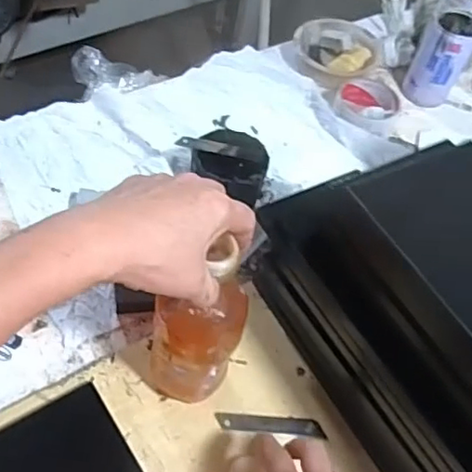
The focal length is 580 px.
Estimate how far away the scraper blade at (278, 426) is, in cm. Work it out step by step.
Edge pixels: (216, 419), (322, 430)
Physical size: about 10.0 cm
Size in pixels = sqrt((322 - 216)^2 + (430 - 419)^2) = 107 px
Distance from the camera = focal length * physical size / size in pixels = 580 * 10.0 / 107 = 54.2 cm
